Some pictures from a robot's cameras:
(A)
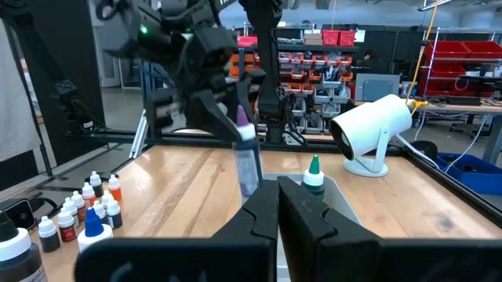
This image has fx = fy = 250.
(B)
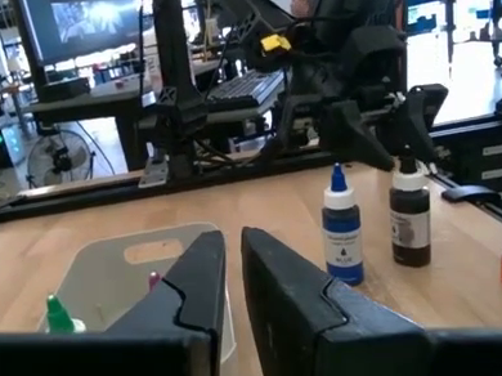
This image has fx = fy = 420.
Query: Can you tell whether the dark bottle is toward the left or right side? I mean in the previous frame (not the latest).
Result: Left
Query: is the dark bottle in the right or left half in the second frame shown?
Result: Right
